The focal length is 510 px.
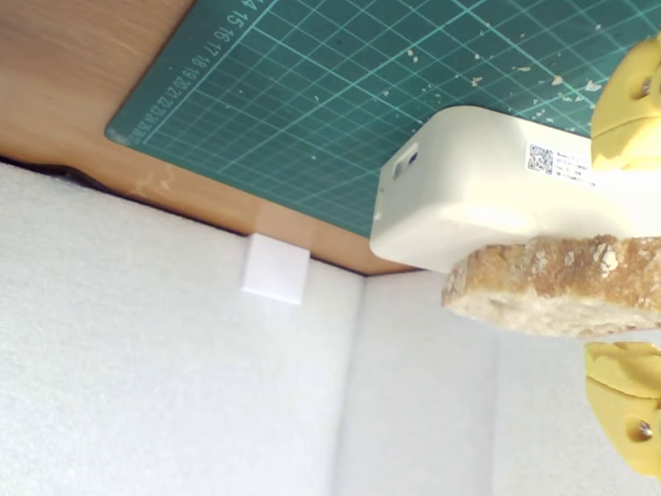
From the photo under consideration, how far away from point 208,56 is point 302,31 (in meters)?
0.058

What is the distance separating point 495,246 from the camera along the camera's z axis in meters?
0.285

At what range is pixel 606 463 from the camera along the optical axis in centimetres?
38.8

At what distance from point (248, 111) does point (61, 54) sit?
4.28 inches

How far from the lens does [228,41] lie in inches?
9.81

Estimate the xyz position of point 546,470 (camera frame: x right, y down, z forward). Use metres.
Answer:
(0.176, 0.182, 0.423)

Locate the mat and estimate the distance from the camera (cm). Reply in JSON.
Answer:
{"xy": [316, 88], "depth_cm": 27.5}

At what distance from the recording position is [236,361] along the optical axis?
0.560 m

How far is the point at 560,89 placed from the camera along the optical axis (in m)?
0.244

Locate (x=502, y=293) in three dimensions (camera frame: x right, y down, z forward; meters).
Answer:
(0.091, 0.025, 0.276)

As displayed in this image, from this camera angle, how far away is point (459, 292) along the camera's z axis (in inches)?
12.11

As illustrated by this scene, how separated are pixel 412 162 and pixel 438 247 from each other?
2.06 inches

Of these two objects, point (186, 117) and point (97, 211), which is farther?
point (97, 211)

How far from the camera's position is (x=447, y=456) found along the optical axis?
50.2cm

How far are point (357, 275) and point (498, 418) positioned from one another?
0.855 feet

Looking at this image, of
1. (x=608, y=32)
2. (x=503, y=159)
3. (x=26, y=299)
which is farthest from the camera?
(x=26, y=299)

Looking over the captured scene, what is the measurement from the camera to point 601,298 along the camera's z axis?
23.2cm
